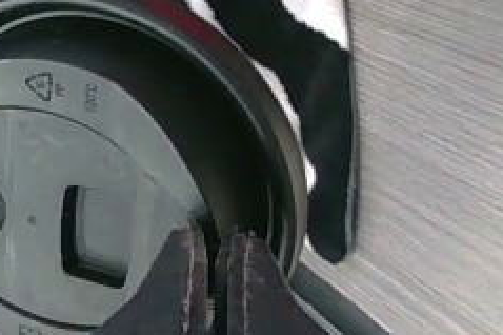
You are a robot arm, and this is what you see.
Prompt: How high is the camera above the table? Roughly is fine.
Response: 32 centimetres

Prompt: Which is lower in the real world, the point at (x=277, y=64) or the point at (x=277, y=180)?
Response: the point at (x=277, y=64)

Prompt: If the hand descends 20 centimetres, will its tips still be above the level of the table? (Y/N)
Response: Y

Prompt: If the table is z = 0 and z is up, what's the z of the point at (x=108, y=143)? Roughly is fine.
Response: 26 centimetres

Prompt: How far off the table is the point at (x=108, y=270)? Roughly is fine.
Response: 25 centimetres

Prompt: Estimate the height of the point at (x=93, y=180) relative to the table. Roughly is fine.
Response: 26 centimetres

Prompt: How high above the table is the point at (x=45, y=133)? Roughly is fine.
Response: 26 centimetres

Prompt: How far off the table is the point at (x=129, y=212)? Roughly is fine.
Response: 25 centimetres

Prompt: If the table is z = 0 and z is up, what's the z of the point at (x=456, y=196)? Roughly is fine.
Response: 0 centimetres

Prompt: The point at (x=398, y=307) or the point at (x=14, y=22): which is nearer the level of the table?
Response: the point at (x=398, y=307)

